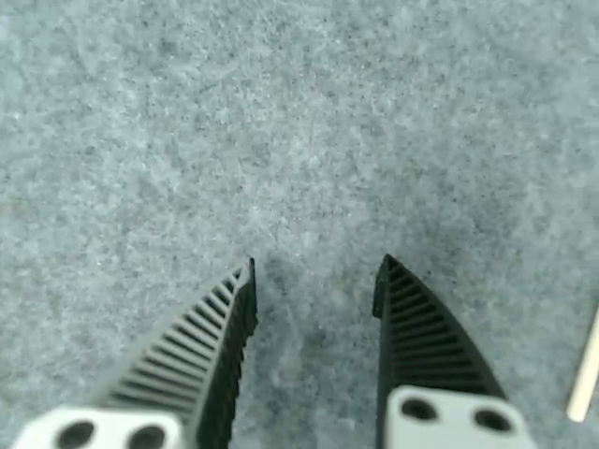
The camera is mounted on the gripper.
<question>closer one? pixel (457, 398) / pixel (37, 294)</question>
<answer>Pixel (457, 398)</answer>
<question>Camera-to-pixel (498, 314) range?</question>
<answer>About 15.2cm</answer>
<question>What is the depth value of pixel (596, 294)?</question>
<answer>About 15.8cm</answer>
